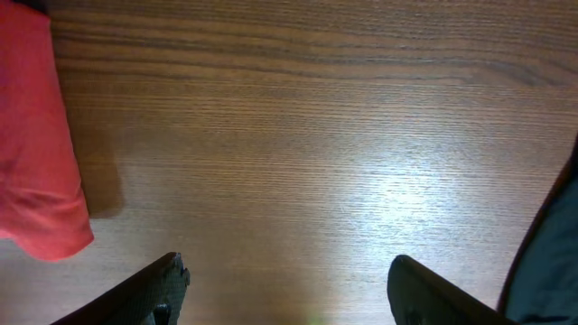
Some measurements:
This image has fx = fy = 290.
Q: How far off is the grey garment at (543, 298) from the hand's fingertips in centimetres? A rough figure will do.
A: 34cm
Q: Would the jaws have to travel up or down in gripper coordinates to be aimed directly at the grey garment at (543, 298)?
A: down
